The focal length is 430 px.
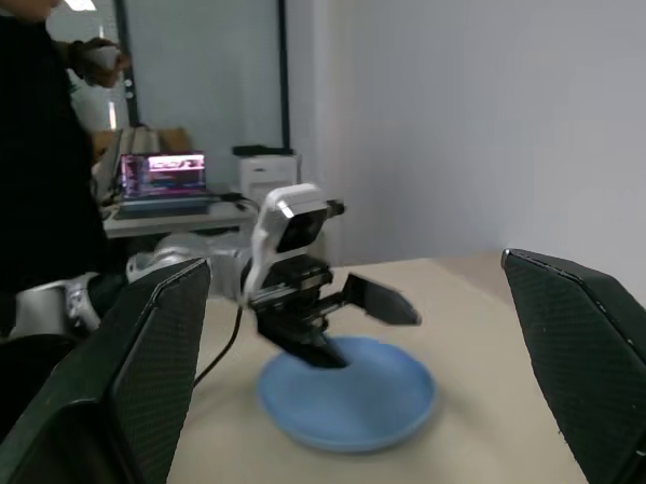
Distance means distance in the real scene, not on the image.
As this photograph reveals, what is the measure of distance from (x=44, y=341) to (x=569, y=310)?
0.433 meters

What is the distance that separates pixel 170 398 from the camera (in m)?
0.074

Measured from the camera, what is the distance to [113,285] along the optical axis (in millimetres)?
424

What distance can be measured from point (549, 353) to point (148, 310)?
0.247 feet

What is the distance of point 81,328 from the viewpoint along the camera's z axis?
1.343ft

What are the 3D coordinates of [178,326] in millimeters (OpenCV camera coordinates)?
(-27, 16, 79)

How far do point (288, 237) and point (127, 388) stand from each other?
28.8cm

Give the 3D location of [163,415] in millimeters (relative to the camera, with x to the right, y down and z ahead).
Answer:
(-27, 29, 71)

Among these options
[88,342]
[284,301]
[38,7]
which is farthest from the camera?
[38,7]

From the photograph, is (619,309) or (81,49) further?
(81,49)

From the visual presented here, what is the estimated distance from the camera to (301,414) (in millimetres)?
421

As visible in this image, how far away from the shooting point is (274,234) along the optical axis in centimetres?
34.0

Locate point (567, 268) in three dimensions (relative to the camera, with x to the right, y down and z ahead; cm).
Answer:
(4.6, 0.5, 7.9)

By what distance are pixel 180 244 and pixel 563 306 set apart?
367 millimetres

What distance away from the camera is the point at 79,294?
414 mm

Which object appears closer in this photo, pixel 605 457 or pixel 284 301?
pixel 605 457

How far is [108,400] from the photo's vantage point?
57 millimetres

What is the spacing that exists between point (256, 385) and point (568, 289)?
1.478 feet

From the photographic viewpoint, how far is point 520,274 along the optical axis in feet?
0.308

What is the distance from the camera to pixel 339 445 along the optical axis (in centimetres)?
37.8

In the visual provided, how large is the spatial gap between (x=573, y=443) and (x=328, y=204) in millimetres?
309

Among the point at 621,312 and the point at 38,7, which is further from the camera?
the point at 38,7

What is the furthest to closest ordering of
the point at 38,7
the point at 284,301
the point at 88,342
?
the point at 38,7
the point at 284,301
the point at 88,342
